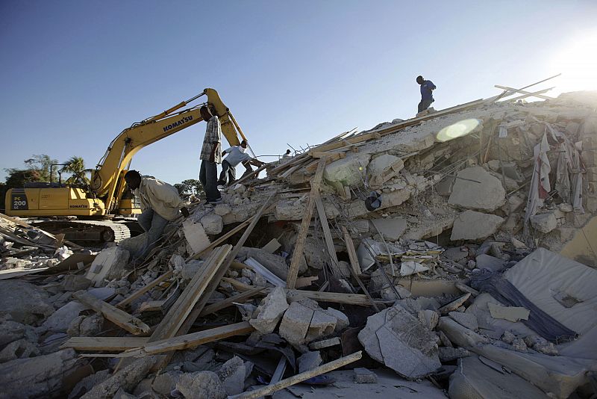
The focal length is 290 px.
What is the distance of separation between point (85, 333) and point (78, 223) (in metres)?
7.42

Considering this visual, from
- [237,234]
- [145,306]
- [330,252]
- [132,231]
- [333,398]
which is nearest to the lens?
[333,398]

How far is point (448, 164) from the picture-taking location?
584cm

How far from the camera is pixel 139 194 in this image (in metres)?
5.42

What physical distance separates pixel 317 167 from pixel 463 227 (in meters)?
2.74

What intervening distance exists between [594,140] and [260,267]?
19.8 ft

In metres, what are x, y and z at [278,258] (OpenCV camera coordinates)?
(-0.32, 0.95, 4.76)

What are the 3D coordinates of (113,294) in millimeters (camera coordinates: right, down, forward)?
(-2670, 1359, 4211)

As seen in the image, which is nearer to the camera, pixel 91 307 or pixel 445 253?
pixel 91 307

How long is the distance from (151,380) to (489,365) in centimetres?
303

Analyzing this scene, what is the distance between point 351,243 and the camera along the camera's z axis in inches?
185

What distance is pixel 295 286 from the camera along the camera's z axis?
160 inches

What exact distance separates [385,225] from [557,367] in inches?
111

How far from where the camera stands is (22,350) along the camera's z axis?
2.81 m

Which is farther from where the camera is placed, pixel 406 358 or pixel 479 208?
pixel 479 208

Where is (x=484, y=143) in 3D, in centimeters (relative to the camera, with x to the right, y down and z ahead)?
(364, -110, 572)

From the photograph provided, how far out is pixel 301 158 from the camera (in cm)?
595

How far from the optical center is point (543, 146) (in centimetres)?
512

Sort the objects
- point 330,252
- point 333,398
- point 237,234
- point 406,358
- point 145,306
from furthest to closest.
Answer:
point 237,234, point 330,252, point 145,306, point 406,358, point 333,398

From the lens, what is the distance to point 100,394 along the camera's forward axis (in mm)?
2324

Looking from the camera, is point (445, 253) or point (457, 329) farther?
point (445, 253)

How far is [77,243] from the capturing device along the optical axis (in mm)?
9648

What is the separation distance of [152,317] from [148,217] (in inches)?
105
